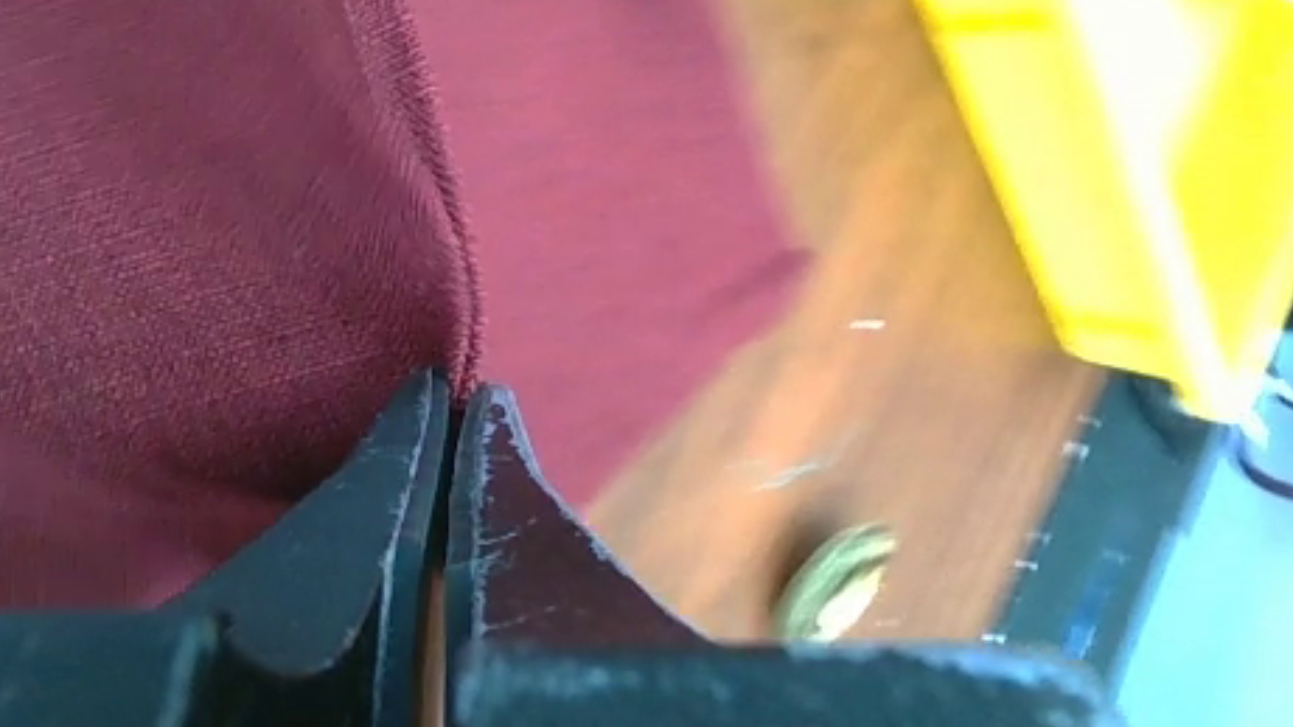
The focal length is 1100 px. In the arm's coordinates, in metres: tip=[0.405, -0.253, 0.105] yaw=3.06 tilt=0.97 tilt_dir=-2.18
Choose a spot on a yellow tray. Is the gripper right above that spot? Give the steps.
Yellow tray: at (1106, 138)
Going straight down, the gripper lands at: (236, 330)
Error right in the image ≈ 0.273 m
Error up in the image ≈ 0.041 m
Image right, in the arm's axes = (cos(yaw), sin(yaw)) = (cos(3.06), sin(3.06)) = (-0.997, 0.082)
Image up, in the arm's axes = (-sin(yaw), cos(yaw)) = (-0.082, -0.997)
Move = error right × image right + error up × image up = 0.273 × (-0.997, 0.082) + 0.041 × (-0.082, -0.997) = (-0.276, -0.018) m
Goal = tip + move = (0.405, -0.253) + (-0.276, -0.018) = (0.129, -0.271) m
Distance to move = √((-0.276)² + (-0.018)²) = 0.277 m
Lined up (within 0.02 m)? 0.277 ≥ 0.02, so no
